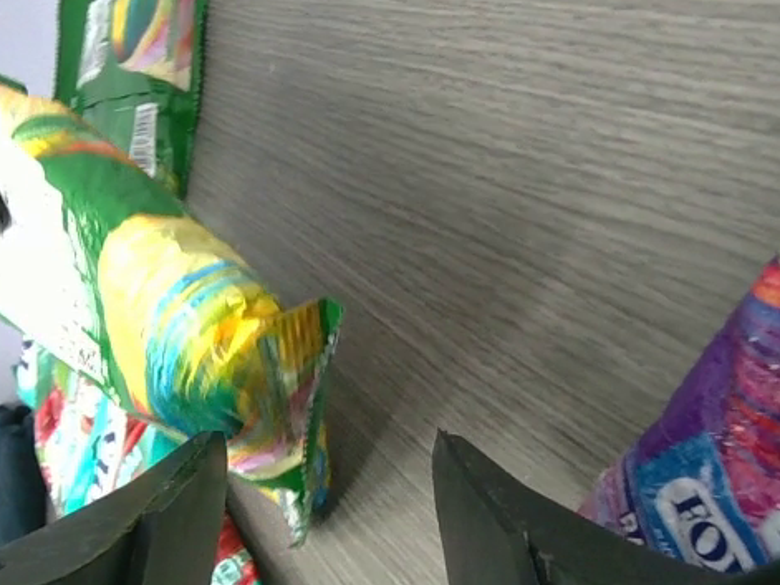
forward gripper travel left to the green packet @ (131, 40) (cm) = 24.2
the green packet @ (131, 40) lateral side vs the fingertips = left
